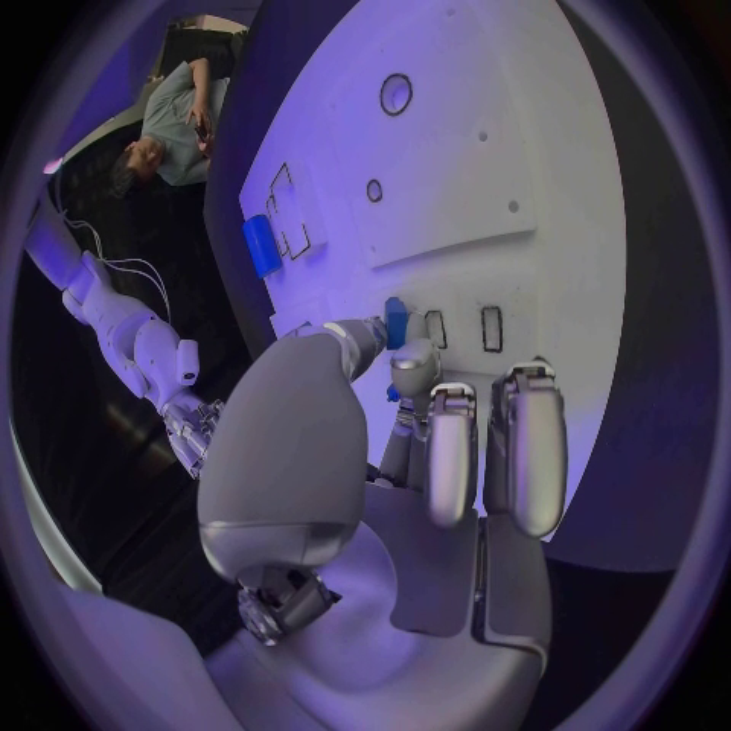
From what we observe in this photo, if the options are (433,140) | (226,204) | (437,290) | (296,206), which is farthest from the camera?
(226,204)

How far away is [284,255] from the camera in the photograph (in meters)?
0.212

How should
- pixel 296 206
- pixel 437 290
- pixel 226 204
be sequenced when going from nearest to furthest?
pixel 437 290
pixel 296 206
pixel 226 204

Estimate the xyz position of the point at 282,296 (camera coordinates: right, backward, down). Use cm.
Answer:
(-11.6, -25.7, -7.5)

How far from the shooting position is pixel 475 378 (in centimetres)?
13.0

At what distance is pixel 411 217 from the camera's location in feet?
0.357

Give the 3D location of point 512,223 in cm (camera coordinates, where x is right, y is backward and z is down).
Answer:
(6.9, -7.6, -5.5)

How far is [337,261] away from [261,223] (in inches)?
4.61

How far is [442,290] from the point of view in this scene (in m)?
0.116

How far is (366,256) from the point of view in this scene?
14.2cm

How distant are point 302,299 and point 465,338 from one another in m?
0.183

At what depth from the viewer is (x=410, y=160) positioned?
0.094 metres

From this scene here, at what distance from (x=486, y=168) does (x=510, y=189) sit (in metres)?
0.014

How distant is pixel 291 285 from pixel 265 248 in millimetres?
47

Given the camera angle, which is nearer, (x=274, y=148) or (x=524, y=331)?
(x=524, y=331)

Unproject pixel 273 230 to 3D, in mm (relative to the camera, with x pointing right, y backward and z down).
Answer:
(-112, -207, -127)

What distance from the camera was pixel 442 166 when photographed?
0.085 meters

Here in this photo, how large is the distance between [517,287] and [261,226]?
0.250 meters

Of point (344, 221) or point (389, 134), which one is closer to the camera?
point (389, 134)

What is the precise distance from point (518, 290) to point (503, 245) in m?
0.020

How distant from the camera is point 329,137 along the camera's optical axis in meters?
0.123

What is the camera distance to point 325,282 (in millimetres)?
193

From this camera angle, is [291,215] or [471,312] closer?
[471,312]
